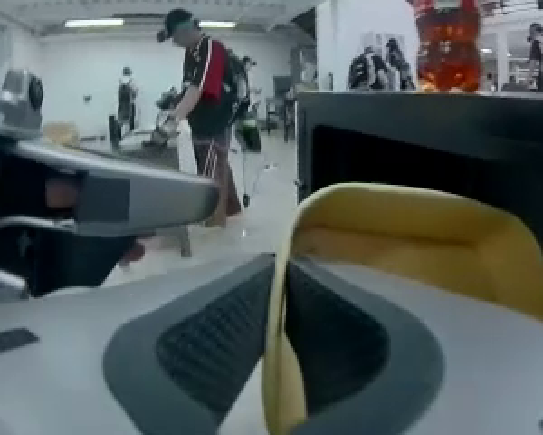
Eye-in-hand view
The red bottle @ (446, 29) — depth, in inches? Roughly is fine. approximately 6 in
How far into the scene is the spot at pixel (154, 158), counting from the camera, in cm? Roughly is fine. approximately 146 cm
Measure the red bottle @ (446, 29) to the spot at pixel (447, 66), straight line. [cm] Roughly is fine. approximately 3 cm
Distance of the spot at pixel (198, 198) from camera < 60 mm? no
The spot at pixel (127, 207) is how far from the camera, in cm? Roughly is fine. approximately 12 cm
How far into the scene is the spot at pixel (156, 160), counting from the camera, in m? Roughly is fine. approximately 1.46 m
